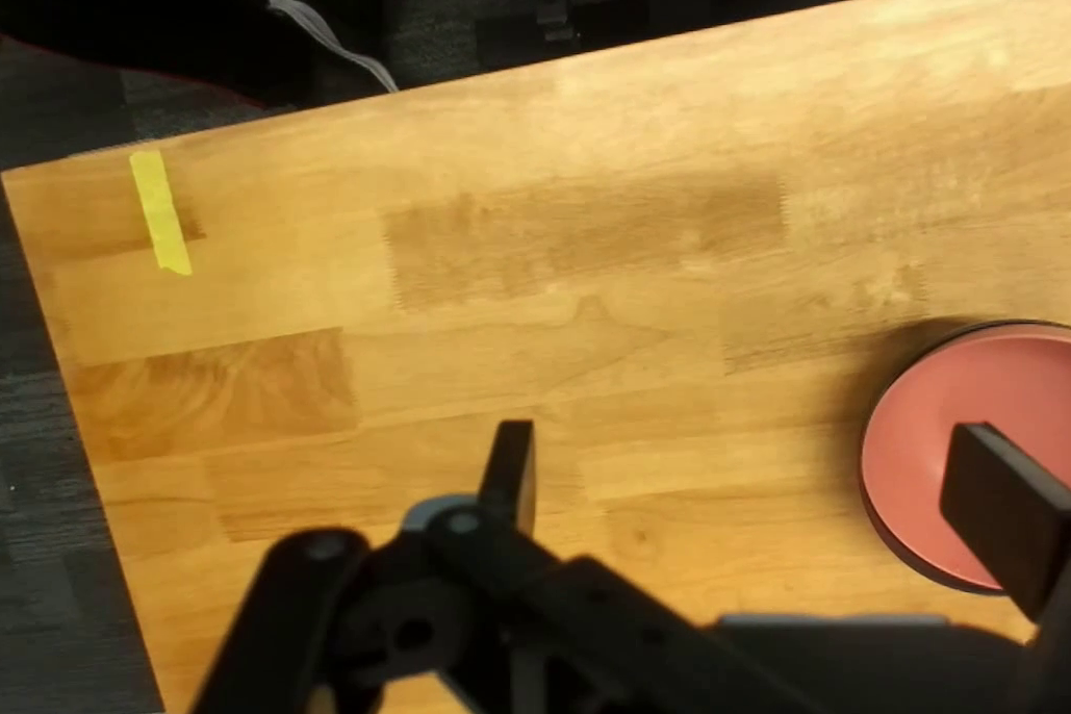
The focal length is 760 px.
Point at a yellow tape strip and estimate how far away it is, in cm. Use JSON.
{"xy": [147, 159], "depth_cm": 55.3}
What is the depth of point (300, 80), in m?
1.232
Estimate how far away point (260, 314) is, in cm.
56.8
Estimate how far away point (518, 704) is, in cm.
9.8
